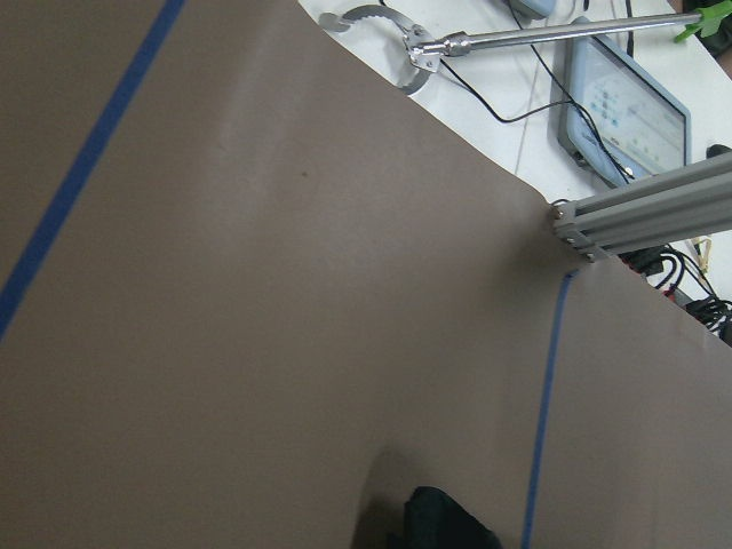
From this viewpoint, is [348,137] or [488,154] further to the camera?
[488,154]

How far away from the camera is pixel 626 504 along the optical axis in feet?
1.668

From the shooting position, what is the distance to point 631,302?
57.4cm

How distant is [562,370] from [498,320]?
0.090 m

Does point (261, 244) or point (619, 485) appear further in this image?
point (619, 485)

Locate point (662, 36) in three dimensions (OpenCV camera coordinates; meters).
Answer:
(0.538, -0.439, 0.962)

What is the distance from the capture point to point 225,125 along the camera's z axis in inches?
13.65

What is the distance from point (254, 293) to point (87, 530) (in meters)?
0.154

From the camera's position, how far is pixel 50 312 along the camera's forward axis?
275mm

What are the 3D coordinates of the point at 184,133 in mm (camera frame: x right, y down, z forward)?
(-113, -90, 331)

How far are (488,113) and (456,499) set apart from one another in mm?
460

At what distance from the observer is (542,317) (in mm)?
489

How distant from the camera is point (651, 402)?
1.848 ft

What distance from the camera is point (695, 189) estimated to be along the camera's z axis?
1.338ft

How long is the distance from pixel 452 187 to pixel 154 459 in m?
0.304

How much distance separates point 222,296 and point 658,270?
0.670 metres

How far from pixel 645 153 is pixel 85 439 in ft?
2.685

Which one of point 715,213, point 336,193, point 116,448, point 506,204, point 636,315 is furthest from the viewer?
point 636,315

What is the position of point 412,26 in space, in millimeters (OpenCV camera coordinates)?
(50, -274, 580)

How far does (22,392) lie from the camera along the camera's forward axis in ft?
0.863

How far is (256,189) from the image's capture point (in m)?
0.352

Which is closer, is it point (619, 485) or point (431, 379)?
point (431, 379)

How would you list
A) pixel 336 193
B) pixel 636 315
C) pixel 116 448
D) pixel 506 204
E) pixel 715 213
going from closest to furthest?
pixel 116 448, pixel 336 193, pixel 715 213, pixel 506 204, pixel 636 315
